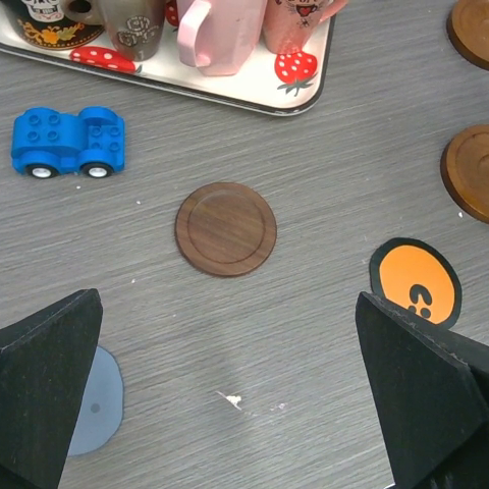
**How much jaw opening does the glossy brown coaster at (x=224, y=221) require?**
89 millimetres

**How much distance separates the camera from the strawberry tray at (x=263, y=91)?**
445 millimetres

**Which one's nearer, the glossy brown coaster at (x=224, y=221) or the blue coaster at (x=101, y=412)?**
the blue coaster

